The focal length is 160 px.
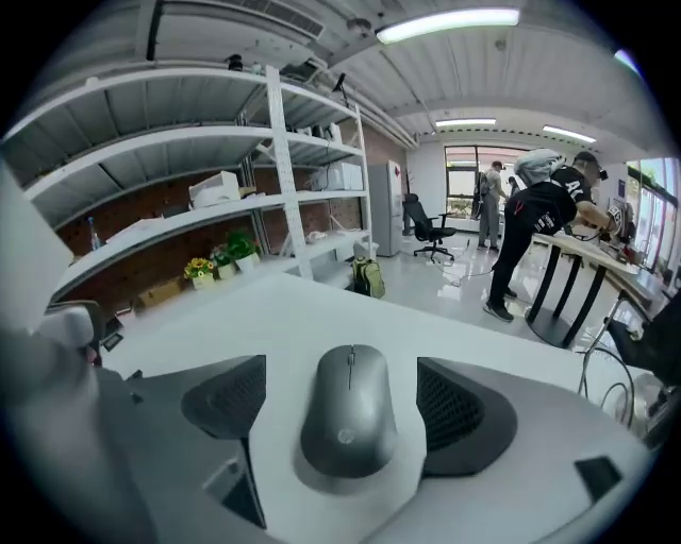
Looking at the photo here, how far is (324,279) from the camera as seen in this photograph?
5.331 feet

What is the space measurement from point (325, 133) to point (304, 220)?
0.929m

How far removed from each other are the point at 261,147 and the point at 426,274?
6.794 feet

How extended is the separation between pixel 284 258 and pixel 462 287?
178.6 centimetres

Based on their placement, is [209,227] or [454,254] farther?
[454,254]

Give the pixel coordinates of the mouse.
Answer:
(350, 411)

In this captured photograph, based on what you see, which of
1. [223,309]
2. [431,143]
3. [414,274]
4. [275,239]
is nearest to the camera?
[223,309]

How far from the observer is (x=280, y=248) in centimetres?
160.4

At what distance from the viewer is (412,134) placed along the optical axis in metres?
3.001

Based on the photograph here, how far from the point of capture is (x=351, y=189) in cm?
134.7

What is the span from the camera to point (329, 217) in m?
2.027

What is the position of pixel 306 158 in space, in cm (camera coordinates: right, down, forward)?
(-31.1, -113.9, 132.0)

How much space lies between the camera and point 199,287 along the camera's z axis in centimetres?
77.2

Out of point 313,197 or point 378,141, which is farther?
point 378,141

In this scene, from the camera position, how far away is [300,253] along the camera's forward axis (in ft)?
3.470

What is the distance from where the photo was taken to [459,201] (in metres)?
3.515

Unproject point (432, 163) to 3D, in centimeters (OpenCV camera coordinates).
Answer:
(243.3, -299.4, 332.9)

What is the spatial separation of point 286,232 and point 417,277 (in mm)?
1587
